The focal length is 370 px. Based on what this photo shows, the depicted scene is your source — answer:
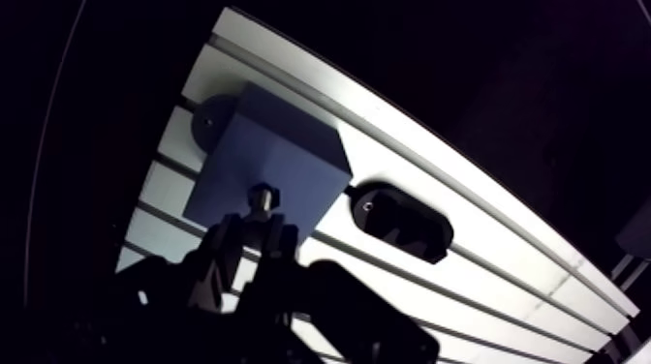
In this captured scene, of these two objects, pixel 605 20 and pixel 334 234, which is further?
pixel 605 20

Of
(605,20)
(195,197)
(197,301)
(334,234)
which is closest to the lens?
(197,301)

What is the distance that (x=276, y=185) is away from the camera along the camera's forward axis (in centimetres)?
20.7

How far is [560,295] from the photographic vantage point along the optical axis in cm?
40.5

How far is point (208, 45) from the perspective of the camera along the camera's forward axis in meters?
0.23

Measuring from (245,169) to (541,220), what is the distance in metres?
0.30

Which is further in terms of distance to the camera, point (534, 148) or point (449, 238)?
point (534, 148)

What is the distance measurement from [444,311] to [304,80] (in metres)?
0.29

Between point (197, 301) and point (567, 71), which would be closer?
point (197, 301)

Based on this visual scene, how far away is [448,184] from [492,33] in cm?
105.5

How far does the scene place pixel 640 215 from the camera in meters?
1.02

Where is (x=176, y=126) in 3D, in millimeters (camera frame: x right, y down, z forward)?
(-106, -48, 256)

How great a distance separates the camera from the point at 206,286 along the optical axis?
12.4cm

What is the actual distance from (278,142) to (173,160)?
0.385 ft

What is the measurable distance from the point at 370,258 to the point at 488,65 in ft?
3.55

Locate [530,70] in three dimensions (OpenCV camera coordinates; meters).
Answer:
(0.765, -0.446, 1.152)

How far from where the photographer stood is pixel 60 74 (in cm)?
101.6

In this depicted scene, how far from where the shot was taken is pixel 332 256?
329 millimetres

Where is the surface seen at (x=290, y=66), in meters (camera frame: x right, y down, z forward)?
(-0.021, -0.085, 0.242)

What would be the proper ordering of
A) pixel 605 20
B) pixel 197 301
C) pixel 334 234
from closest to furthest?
pixel 197 301, pixel 334 234, pixel 605 20

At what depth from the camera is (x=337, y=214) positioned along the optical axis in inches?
12.09

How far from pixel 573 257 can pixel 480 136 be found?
3.230 feet

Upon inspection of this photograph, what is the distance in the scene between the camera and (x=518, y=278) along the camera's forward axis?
37.6 cm
